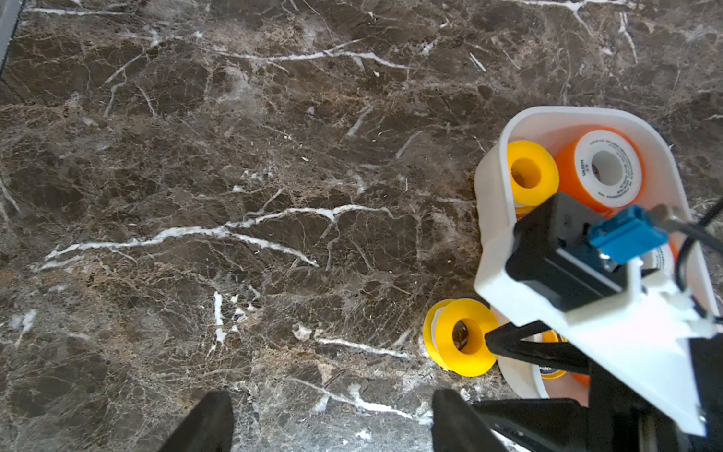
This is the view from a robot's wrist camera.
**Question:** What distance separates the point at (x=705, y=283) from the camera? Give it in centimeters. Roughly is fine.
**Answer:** 29 centimeters, roughly.

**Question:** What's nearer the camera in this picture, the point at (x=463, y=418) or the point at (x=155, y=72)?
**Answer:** The point at (x=463, y=418), I think.

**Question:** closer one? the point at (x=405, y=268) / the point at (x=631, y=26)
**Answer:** The point at (x=405, y=268), it seems.

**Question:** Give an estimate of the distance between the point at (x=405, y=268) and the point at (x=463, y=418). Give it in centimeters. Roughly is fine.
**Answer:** Approximately 23 centimeters.

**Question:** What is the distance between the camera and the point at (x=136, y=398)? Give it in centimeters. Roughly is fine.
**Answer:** Estimated at 24 centimeters.

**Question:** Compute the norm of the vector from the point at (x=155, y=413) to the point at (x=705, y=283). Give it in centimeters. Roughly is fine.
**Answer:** That's roughly 45 centimeters.

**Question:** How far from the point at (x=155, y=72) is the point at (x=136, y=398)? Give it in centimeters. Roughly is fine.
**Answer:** Roughly 28 centimeters in a straight line.

